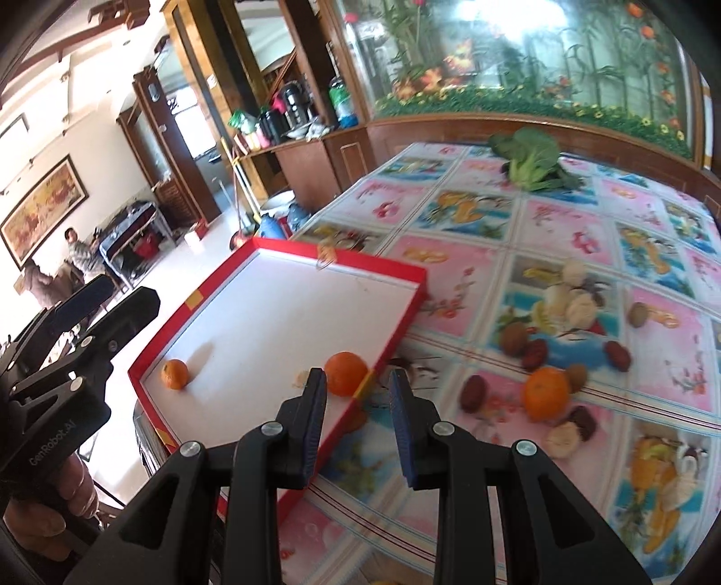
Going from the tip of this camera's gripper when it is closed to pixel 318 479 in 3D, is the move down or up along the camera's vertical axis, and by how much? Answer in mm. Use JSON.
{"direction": "down", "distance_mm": 85}

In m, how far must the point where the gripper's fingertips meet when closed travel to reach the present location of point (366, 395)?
0.072

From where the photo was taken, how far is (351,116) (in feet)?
3.980

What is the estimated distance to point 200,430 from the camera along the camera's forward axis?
0.203 meters

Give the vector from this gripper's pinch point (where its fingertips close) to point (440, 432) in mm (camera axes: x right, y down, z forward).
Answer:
(23, 0, -58)

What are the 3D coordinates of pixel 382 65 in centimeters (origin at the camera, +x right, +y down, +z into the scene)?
(12.4, -118.9, 99.8)

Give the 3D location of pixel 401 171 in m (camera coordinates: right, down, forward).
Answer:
(0.086, -0.257, 0.488)

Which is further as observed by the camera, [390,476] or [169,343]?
[169,343]

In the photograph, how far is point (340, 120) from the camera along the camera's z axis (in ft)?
4.073

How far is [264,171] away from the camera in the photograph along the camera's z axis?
1846 millimetres

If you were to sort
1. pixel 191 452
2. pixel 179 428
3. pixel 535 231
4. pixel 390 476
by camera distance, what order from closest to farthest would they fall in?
pixel 191 452
pixel 390 476
pixel 179 428
pixel 535 231

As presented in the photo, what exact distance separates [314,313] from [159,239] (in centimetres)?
416.7

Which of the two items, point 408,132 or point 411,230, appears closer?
point 411,230

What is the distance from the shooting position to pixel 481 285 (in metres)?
0.247

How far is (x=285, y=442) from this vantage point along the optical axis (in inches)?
2.83

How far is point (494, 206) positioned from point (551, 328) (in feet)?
0.710

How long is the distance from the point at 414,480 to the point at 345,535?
0.405 ft

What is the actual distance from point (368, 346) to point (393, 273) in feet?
0.262

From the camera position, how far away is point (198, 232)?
281.7 centimetres

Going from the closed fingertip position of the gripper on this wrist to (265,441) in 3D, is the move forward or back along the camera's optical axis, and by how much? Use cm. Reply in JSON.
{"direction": "back", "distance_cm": 6.1}

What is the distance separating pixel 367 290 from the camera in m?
0.277

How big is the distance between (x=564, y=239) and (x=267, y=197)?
208.0 centimetres

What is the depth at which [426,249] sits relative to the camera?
0.308 metres

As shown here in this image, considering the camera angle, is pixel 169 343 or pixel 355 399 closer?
pixel 355 399

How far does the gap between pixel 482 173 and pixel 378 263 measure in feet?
1.037

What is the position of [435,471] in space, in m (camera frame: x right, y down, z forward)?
(0.020, 0.043, 0.061)

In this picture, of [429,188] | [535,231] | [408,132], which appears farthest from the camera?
[408,132]
